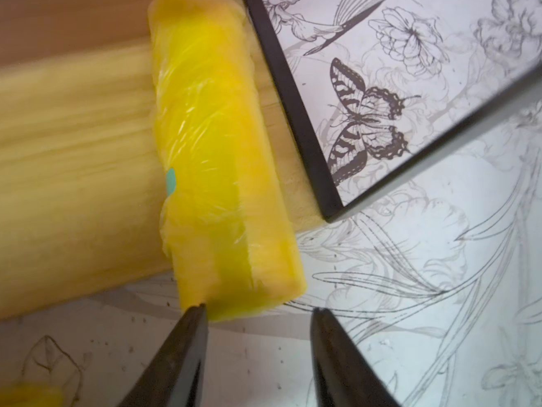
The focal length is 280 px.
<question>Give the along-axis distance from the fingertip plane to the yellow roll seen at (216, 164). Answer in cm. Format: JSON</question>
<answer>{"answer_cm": 4}</answer>
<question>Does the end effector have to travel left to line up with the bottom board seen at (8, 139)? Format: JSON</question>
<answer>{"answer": true}</answer>
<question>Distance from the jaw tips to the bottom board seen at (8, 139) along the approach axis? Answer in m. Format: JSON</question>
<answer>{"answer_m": 0.08}</answer>
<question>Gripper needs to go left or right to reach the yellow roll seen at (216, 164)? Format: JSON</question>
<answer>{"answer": "left"}</answer>
